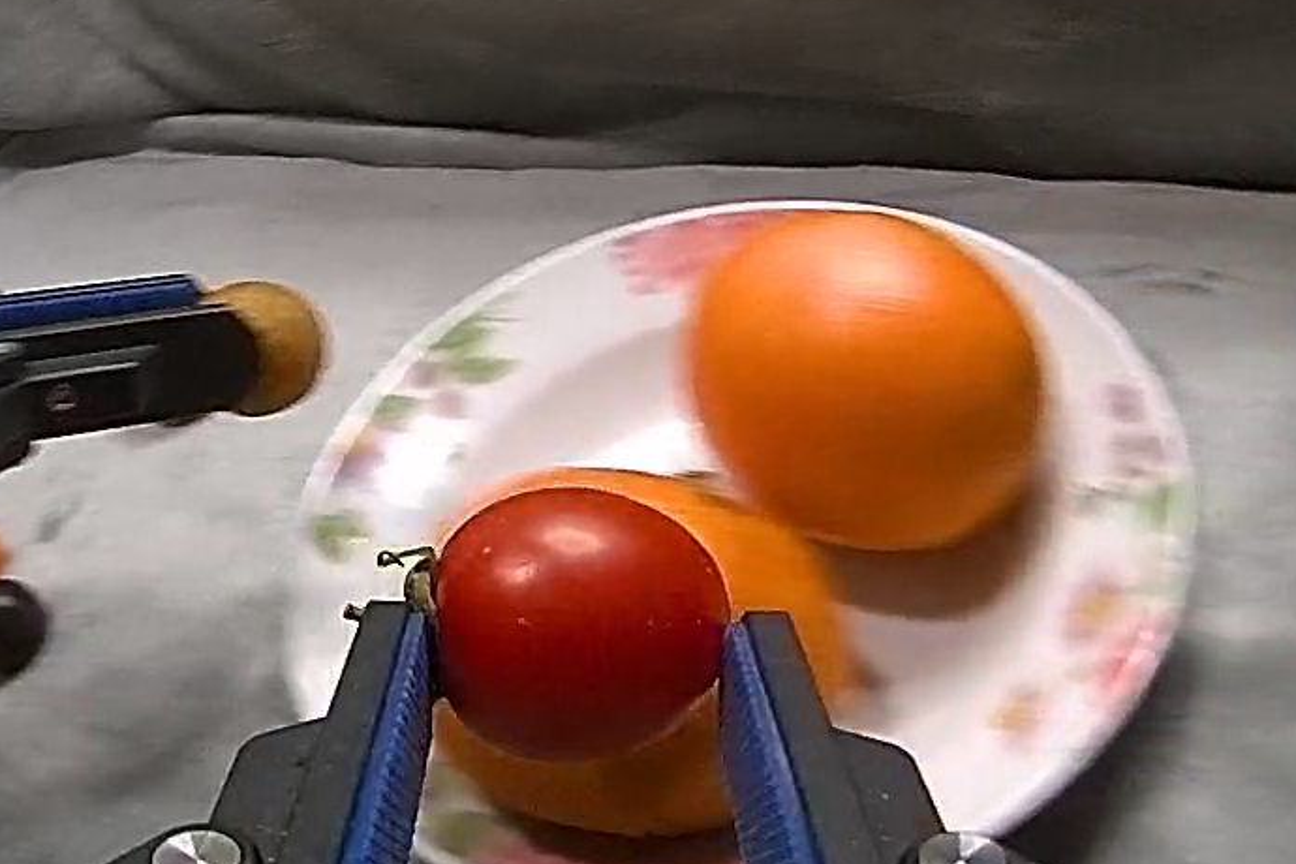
Which would the camera see as farther away: the oranges or the red tomato? Use a full sentence. Answer: Of the oranges and the red tomato, the one farther from the camera is the oranges.
Width across one of the oranges, please. Use a full sentence. Answer: The breadth of one of the oranges is about 7.0 centimetres.
